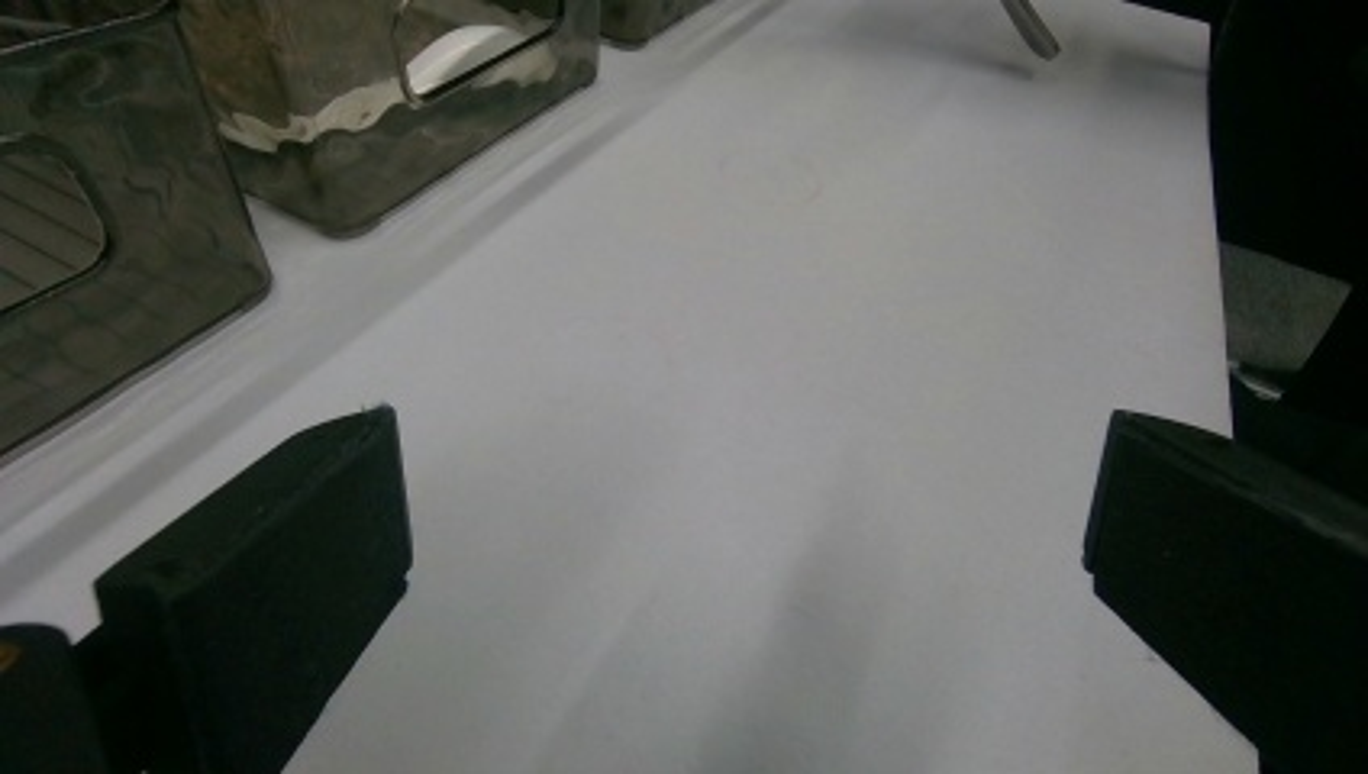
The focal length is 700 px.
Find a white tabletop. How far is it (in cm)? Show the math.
Pixel: (775, 320)
Edge pixels: (127, 386), (1224, 386)
Size in pixels = 1224 − 127 = 1097 px
Actual size ≈ 31.4 cm
Depth = focal length × actual size / size in pixels = 700 × 31.4 / 1097 = 20.0 cm
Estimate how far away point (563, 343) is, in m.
0.201
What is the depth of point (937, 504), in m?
0.178
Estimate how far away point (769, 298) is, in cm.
22.4
